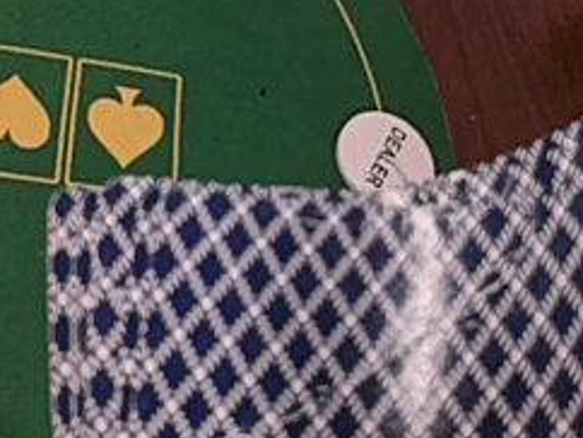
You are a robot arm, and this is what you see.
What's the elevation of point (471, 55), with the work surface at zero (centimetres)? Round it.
~0 cm
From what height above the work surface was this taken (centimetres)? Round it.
~27 cm
